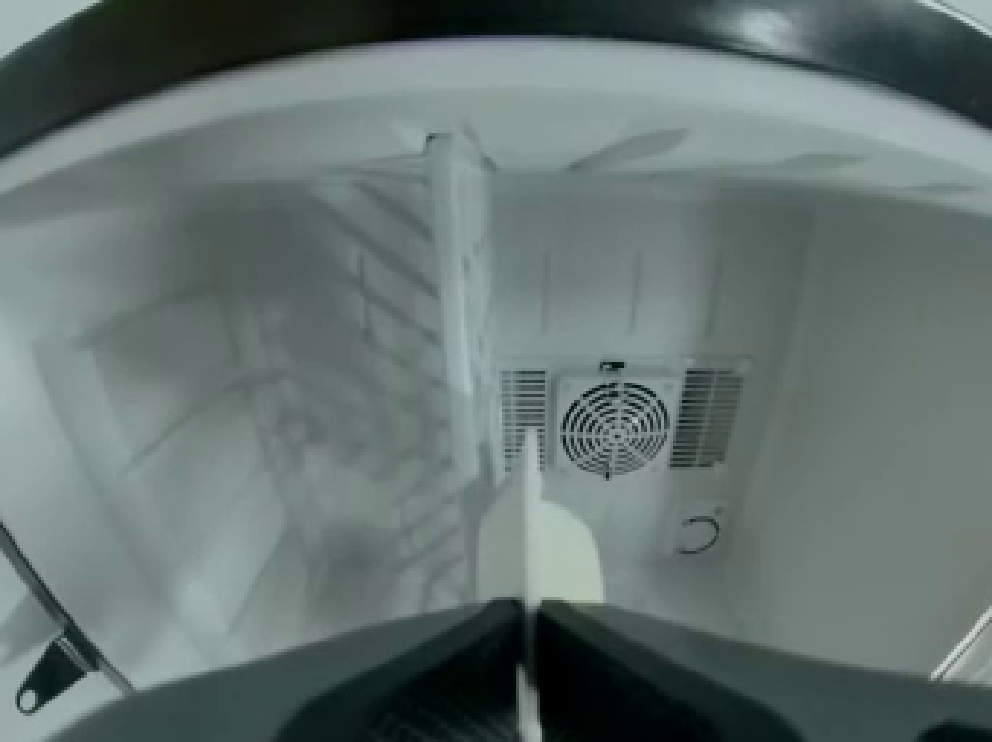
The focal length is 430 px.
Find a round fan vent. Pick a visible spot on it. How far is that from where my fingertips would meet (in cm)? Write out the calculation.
Where the fingertips would meet: at (563, 584), depth ≈ 11.0 cm
Round fan vent: at (616, 418), depth ≈ 30.7 cm
Forward = object depth − fingertip depth = 30.7 − 11.0 = 19.7 cm
Right of the fingertips ≈ 5.1 cm
Down from the fingertips ≈ -2.8 cm
Distance = √(forward² + right² + down²) = √(19.7² + 5.1² + (-2.8)²) = 20.5 cm
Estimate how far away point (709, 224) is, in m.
0.257
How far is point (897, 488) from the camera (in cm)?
19.8
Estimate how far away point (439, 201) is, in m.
0.094
